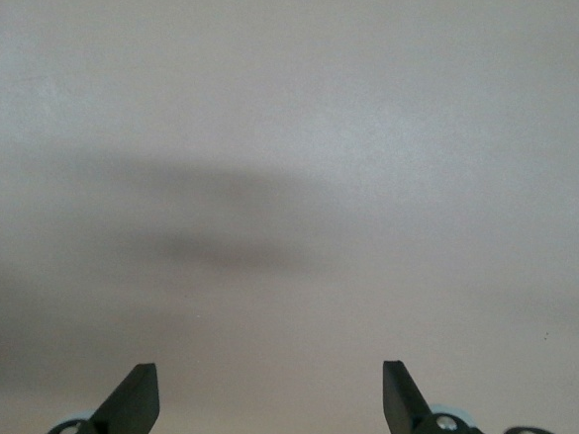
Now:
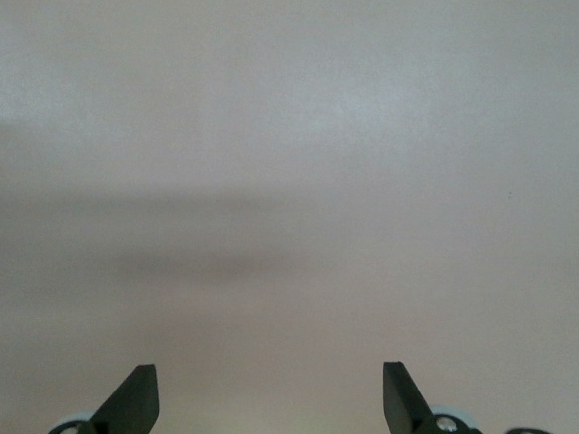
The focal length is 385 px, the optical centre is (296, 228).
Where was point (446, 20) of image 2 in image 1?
[494, 123]
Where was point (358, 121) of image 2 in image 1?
[369, 228]
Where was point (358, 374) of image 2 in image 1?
out of view
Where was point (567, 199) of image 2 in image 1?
out of view
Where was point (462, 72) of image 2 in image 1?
[505, 188]
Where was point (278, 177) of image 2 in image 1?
[260, 282]
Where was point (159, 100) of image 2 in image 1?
[124, 169]
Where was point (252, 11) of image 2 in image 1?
[255, 78]
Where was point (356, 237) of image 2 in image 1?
[347, 366]
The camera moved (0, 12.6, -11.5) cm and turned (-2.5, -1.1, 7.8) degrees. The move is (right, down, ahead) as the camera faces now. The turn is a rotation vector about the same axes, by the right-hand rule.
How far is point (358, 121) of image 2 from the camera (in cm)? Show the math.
In image 1: (369, 228)
Lens distortion: small
With the camera's turn undone = (369, 228) rotated by (2.5, 1.1, -7.8) degrees = (375, 201)
Parallax in y = 201 - 121 = 80 px
Pixels from centre = 201 - 228 = -27 px
Depth = (focal length * move down - pixels from centre * move ahead) / parallax = (385 * 12.6 - (-27) * (-11.5)) / 80 = (4851 - 310.5) / 80 = 4540.5 / 80 = 56.8 cm
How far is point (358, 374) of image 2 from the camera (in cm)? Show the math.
In image 1: out of view, so can't triangulate
Depth ≈ 64.3 cm
